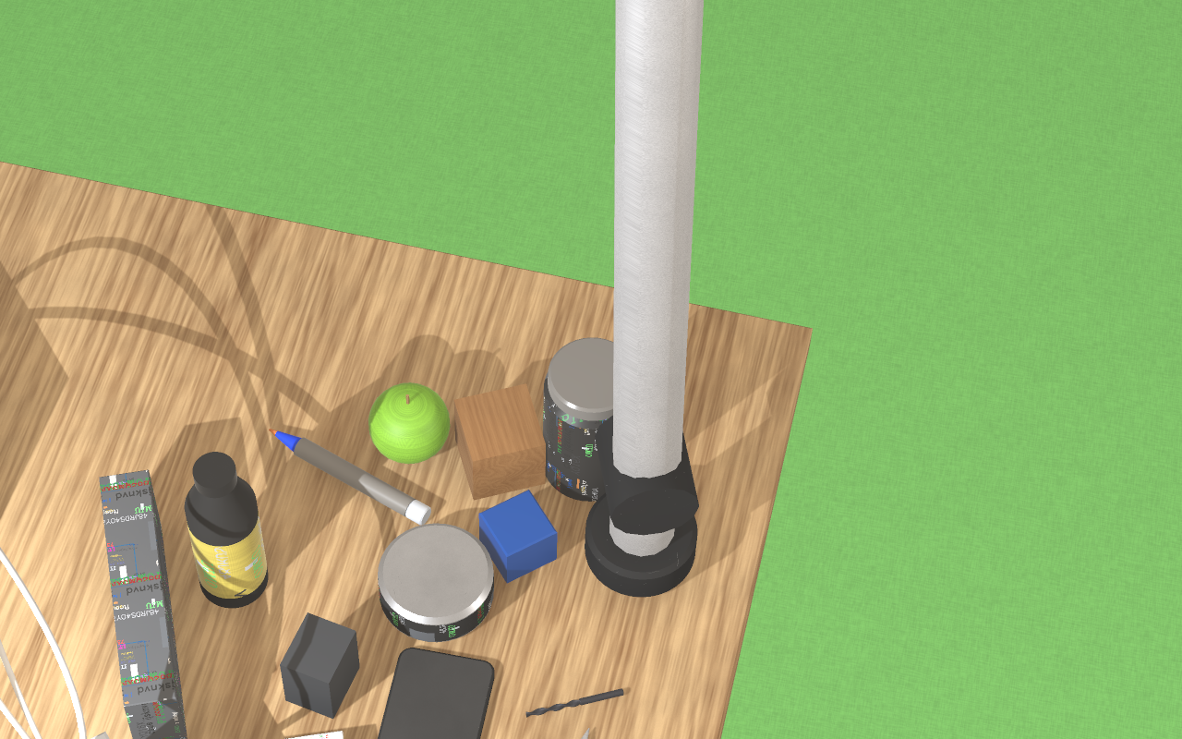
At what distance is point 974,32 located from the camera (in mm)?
3203

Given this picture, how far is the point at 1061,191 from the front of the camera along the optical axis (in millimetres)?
3070

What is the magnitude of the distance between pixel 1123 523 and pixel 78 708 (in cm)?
148.5

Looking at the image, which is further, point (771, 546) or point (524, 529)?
point (771, 546)

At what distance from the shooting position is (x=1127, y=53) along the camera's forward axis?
3.19 m

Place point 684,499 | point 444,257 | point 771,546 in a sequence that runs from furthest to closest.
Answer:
point 771,546
point 444,257
point 684,499

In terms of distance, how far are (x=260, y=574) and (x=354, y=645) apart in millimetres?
99

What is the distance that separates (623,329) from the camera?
167.9 centimetres

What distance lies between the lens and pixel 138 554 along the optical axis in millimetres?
1848

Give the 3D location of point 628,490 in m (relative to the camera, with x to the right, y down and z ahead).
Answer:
(0.026, 0.085, 1.822)

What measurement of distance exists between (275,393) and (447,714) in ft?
1.02

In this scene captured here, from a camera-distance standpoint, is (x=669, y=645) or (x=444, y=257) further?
(x=444, y=257)

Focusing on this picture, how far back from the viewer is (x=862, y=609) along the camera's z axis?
2.75m

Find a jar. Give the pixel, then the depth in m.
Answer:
[577,416], 1.881 m

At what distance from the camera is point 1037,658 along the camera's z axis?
2.73 m

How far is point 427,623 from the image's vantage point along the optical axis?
1.88 meters

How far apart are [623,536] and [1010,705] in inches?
36.41

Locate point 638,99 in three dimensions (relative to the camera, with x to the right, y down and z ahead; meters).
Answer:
(0.027, -0.153, 1.476)
